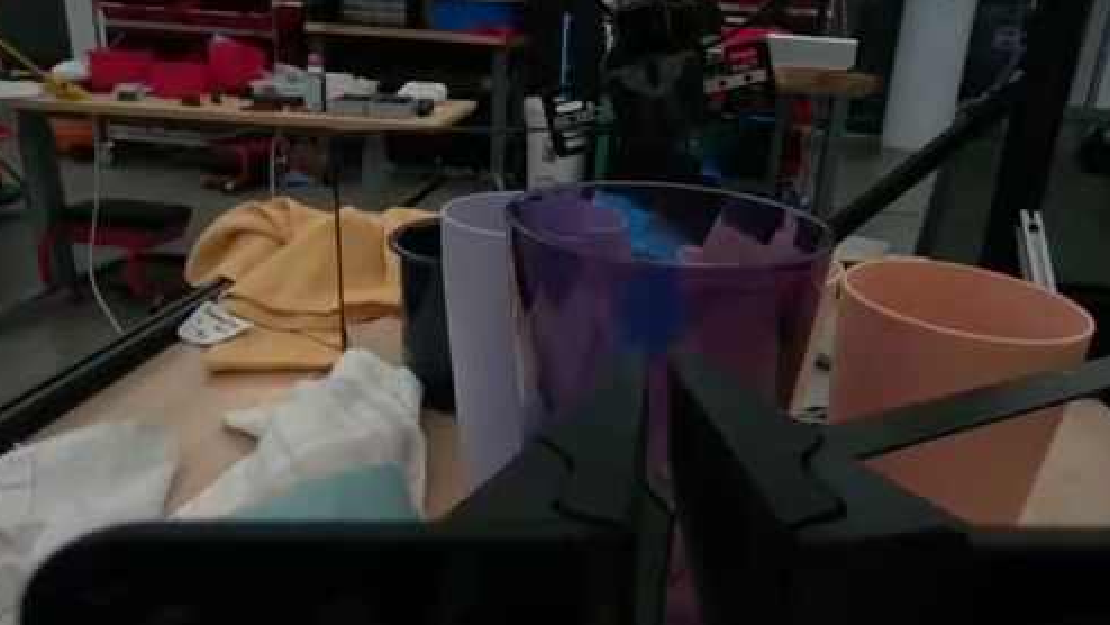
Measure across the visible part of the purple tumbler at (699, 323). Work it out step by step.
Actual span ≈ 7.9 cm
Edges: (517, 323), (812, 323)
Apparent span = 812 − 517 = 295 px
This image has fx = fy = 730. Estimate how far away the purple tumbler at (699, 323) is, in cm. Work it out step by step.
Distance = focal length × actual span / apparent span = 730 × 7.9 / 295 = 19.5 cm
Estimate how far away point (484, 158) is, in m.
5.12
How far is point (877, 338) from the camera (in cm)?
23.6
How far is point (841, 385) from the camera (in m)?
0.26
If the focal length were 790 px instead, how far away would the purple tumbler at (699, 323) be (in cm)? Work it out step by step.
Distance = focal length × actual span / apparent span = 790 × 7.9 / 295 = 21.2 cm
